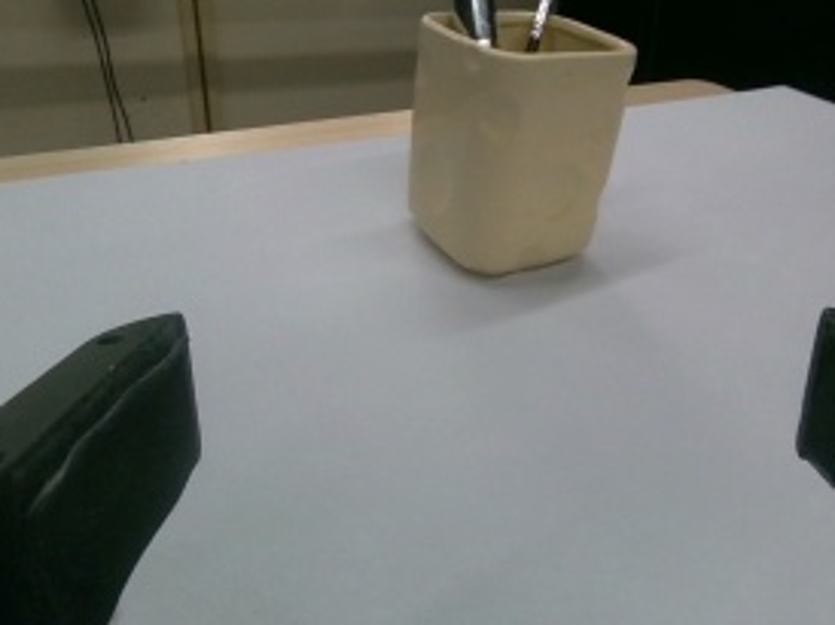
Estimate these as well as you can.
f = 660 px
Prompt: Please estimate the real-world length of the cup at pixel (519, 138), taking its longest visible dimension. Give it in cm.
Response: 13.5cm

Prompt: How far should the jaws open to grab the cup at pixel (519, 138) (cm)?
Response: 9.6cm

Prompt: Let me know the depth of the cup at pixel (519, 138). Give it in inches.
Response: 11.0in

